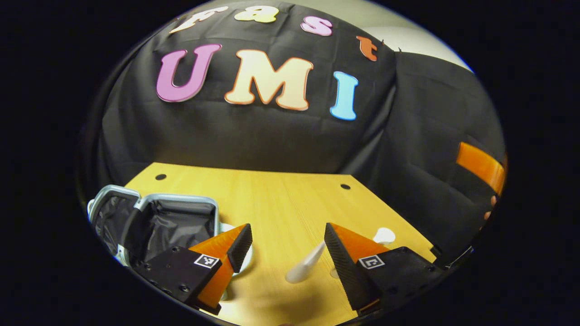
- What's the distance from my viewpoint to the table at (281,194)?
[1] 50.6 centimeters [2] 25.4 centimeters [3] 12.7 centimeters [4] 101.0 centimeters
- [1] 50.6 centimeters
- What's the distance from my viewpoint to the point at (381,131)?
[1] 73.1 centimeters [2] 34.5 centimeters [3] 7.7 centimeters [4] 16.2 centimeters
- [1] 73.1 centimeters
- What's the distance from my viewpoint to the point at (270,218)?
[1] 137.5 centimeters [2] 72.5 centimeters [3] 260.8 centimeters [4] 38.2 centimeters
- [4] 38.2 centimeters
- What's the distance from my viewpoint to the point at (190,131)?
[1] 70.1 centimeters [2] 47.6 centimeters
- [2] 47.6 centimeters
- What's the distance from my viewpoint to the point at (223,138)?
[1] 53.4 centimeters [2] 34.9 centimeters
- [1] 53.4 centimeters
- What's the distance from my viewpoint to the point at (182,213)?
[1] 86.6 centimeters [2] 49.2 centimeters [3] 28.0 centimeters
- [3] 28.0 centimeters
